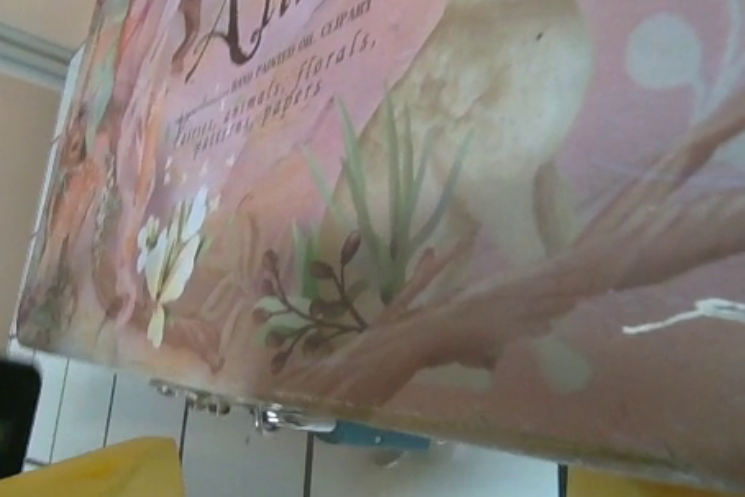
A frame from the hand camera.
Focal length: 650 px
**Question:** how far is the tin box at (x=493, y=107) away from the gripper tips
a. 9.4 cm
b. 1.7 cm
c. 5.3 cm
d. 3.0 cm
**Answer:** c

